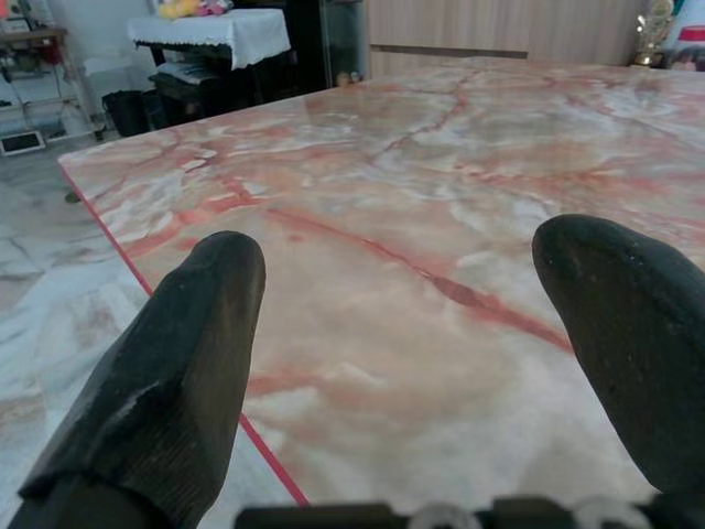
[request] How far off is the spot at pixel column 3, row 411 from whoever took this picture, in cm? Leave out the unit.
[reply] 110
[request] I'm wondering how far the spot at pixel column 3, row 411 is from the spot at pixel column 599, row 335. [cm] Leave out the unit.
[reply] 142
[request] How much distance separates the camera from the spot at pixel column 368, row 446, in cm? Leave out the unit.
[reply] 18
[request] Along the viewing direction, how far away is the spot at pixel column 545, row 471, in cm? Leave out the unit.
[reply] 16
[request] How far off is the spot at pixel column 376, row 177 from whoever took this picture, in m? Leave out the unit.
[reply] 0.42
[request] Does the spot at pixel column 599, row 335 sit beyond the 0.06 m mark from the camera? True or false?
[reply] True.
